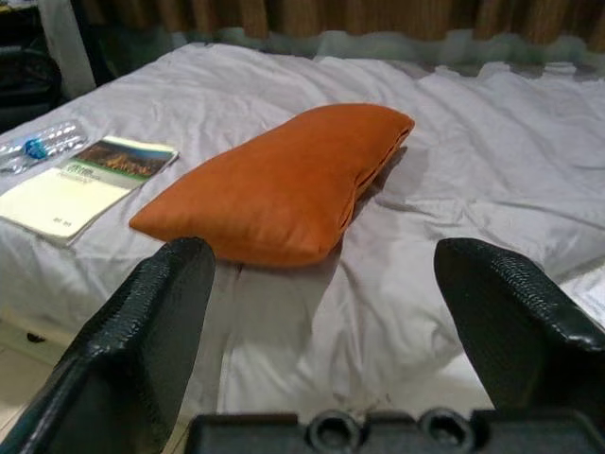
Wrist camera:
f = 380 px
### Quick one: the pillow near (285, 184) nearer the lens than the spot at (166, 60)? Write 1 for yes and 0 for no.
1

